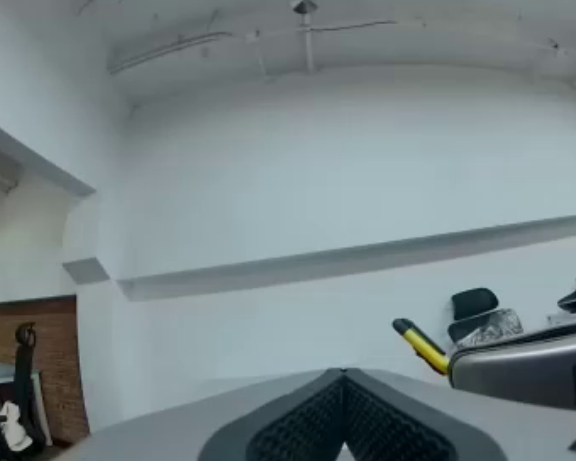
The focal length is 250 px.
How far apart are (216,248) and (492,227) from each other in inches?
69.61

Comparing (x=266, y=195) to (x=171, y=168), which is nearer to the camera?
(x=266, y=195)

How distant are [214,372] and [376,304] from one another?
112.7 cm

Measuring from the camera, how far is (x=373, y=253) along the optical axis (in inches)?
60.63

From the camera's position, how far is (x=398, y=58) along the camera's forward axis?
5.796ft

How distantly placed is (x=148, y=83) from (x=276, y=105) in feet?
3.746

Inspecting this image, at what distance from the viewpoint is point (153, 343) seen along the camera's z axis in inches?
64.48

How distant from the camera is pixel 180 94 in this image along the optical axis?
2.058 metres

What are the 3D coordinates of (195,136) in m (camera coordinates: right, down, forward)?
(-0.700, -0.699, 1.878)

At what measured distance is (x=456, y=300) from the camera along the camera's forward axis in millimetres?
1320

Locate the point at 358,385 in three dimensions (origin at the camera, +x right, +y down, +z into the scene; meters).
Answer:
(0.025, 0.060, 0.086)

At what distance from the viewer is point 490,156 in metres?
1.449

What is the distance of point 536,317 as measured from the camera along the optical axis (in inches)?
47.03

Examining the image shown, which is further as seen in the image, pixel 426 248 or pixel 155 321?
pixel 155 321

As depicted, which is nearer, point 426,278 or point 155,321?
point 426,278

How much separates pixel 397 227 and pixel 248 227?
0.904 meters

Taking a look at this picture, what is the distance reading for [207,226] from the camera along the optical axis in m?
1.643

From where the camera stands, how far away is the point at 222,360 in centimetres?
152.8

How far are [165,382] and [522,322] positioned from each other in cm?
249.1

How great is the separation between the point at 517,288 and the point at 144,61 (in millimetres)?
3181

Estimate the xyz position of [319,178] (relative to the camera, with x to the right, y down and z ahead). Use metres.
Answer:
(0.192, -0.330, 1.603)
